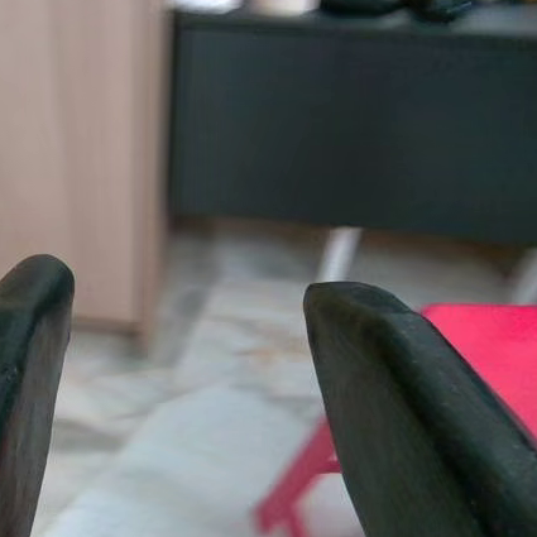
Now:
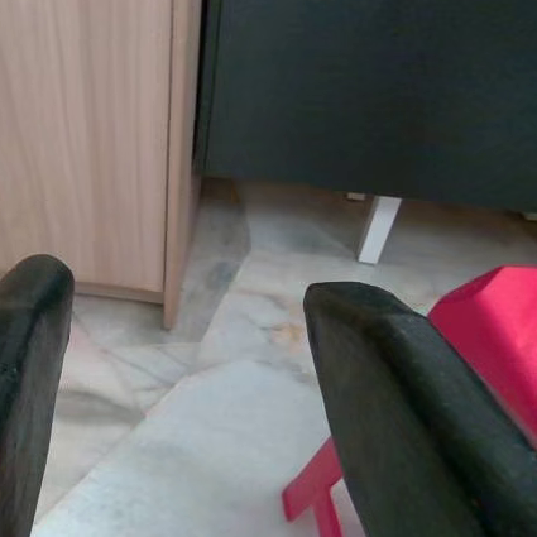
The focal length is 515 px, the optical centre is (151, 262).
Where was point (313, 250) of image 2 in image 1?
[279, 277]
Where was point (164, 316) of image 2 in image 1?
[142, 343]
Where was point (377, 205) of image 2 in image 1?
[338, 234]
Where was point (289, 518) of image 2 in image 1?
[264, 533]
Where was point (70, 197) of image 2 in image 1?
[49, 237]
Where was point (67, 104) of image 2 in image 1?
[47, 152]
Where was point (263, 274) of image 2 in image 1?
[233, 301]
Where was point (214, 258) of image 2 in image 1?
[186, 287]
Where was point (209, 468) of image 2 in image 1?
[187, 489]
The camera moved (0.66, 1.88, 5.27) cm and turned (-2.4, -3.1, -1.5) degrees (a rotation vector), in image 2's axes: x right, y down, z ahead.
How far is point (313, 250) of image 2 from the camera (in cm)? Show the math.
Match in image 1: (279, 277)
Lens distortion: small
With the camera's turn undone = (279, 277) rotated by (2.4, 3.1, 1.5) degrees = (309, 259)
Disparity in y = 259 − 250 = 9 px, too small to triangulate
Depth ≈ 108.0 cm
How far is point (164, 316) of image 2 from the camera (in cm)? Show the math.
Match in image 1: (142, 343)
Lens distortion: small
With the camera's turn undone = (142, 343) rotated by (2.4, 3.1, 1.5) degrees = (168, 321)
Disparity in y = 321 − 316 = 5 px, too small to triangulate
Depth ≈ 87.9 cm
